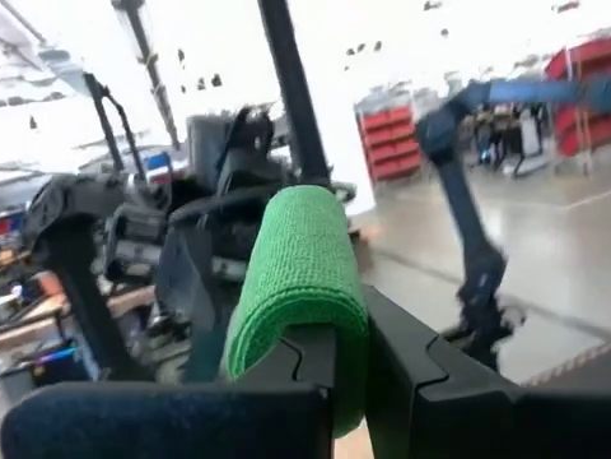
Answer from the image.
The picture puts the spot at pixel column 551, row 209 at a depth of 12.7 feet.
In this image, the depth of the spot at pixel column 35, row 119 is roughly 15.1 feet.
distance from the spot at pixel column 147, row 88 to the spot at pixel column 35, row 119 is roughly 5.1 feet
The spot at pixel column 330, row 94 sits 16.5 feet from the camera.
